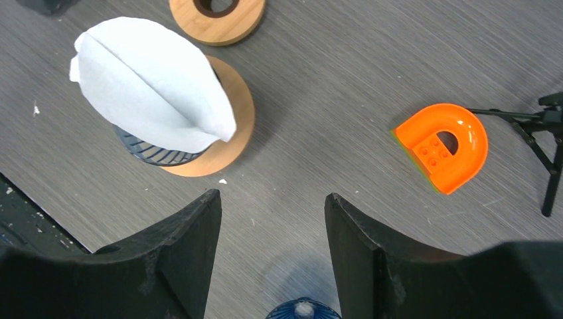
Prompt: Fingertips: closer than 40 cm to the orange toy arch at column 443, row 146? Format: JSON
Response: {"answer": true}

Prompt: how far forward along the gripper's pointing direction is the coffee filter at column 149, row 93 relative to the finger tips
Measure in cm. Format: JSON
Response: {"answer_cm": 7.0}

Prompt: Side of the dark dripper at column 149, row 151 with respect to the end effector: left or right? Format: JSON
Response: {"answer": "left"}

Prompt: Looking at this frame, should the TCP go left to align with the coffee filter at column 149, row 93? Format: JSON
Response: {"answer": true}

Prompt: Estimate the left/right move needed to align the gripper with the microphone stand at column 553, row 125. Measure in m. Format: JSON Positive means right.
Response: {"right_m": 0.282}

